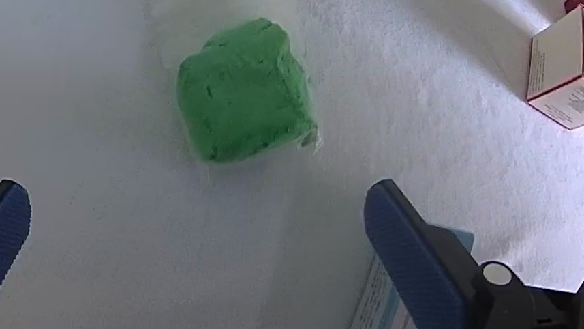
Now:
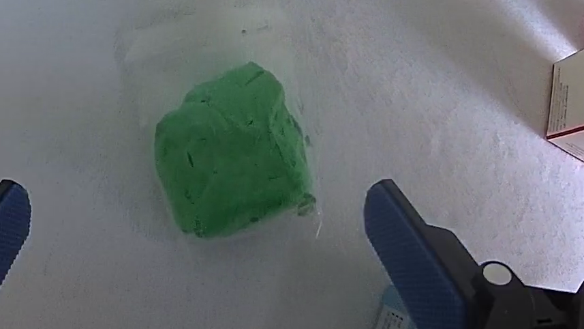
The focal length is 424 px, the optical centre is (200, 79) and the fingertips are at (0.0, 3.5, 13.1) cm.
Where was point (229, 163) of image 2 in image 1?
[243, 95]
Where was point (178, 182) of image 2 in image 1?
[198, 112]
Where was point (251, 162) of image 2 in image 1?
[262, 94]
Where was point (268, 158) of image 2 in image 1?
[276, 91]
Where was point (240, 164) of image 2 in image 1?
[252, 95]
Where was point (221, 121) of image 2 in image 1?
[235, 60]
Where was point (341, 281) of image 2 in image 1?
[341, 211]
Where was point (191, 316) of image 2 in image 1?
[205, 240]
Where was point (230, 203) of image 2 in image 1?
[244, 129]
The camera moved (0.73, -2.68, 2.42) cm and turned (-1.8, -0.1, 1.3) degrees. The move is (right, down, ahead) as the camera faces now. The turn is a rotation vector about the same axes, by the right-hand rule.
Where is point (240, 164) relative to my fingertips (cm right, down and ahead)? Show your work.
Same point in image 1: (252, 95)
Lens distortion: small
Corrected for the turn = (252, 95) rotated by (1.8, 0.1, -1.3) degrees = (253, 80)
Disparity in y = 80 - 164 = -84 px
Pixels from centre = 80 - 79 = 1 px
Depth = (focal length * move down - pixels from centre * move ahead) / disparity = (424 * (-2.68) - 1 * 2.42) / (-84) = (-1136.32 - 2.42) / (-84) = -1138.74 / (-84) = 13.6 cm
Right of the camera = (x - centre x) * depth / focal length = (240 - 200) * 13.6 / 424 = 1.3 cm
Down from the camera = (y - centre y) * depth / focal length = (164 - 79) * 13.6 / 424 = 2.7 cm
From the fingertips = (right, down, depth) - fingertips = (1.3, 2.7, 13.6) - (0.0, 3.5, 13.1) = (1.3, -0.8, 0.5) cm
Would the fingertips close on that exact spot? maybe
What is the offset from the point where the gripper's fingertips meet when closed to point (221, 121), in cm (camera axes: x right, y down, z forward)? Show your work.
Same point in image 1: (235, 60)
Lens distortion: small
Corrected for the turn = (235, 60) rotated by (1.8, 0.1, -1.3) degrees = (235, 46)
Disparity in y = 46 - 121 = -75 px
Pixels from centre = 46 - 79 = -33 px
Depth = (focal length * move down - pixels from centre * move ahead) / disparity = (424 * (-2.68) - (-33) * 2.42) / (-75) = (-1136.32 - (-79.86)) / (-75) = -1056.46 / (-75) = 14.1 cm
Right of the camera = (x - centre x) * depth / focal length = (221 - 200) * 14.1 / 424 = 0.7 cm
Down from the camera = (y - centre y) * depth / focal length = (121 - 79) * 14.1 / 424 = 1.4 cm
From the fingertips = (right, down, depth) - fingertips = (0.7, 1.4, 14.1) - (0.0, 3.5, 13.1) = (0.7, -2.1, 1.0) cm
Would the fingertips close on that exact spot? no
